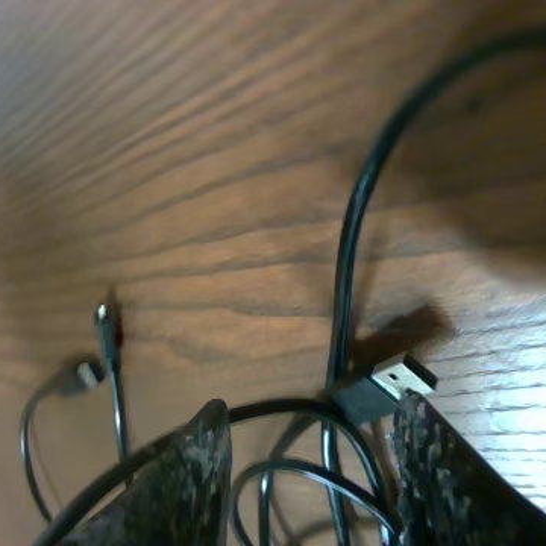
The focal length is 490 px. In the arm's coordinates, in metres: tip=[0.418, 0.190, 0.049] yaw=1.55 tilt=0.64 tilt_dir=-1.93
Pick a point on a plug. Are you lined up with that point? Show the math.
Plug: at (364, 395)
Going straight down, the gripper lands at: (387, 380)
Gap right in the image ≈ -0.009 m
Gap up in the image ≈ -0.008 m
Image right, in the arm's axes = (cos(yaw), sin(yaw)) = (cos(1.55), sin(1.55)) = (0.021, 1.000)
Image up, in the arm's axes = (-sin(yaw), cos(yaw)) = (-1.000, 0.021)
Move = gap right · image right + gap up · image up = -0.009 · (0.021, 1.000) + (-0.008) · (-1.000, 0.021) = (0.008, -0.009) m
New position = tip + move = (0.418, 0.190) + (0.008, -0.009) = (0.426, 0.181) m
Length of the move = √(0.008² + (-0.009)²) = 0.012 m
Lined up (within 0.02 m)? 0.012 < 0.02, so yes
